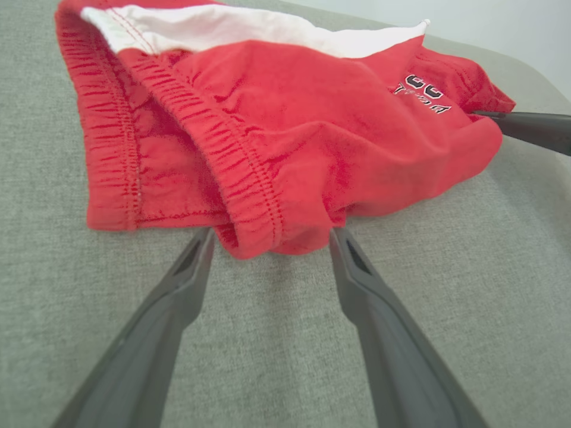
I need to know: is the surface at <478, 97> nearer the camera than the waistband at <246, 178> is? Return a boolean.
False
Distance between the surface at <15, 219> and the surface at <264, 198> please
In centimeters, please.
9.8 cm.
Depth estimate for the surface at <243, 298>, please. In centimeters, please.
12.3 cm.
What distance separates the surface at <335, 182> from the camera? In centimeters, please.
12.3 cm.
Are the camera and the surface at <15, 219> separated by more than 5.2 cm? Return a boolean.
True
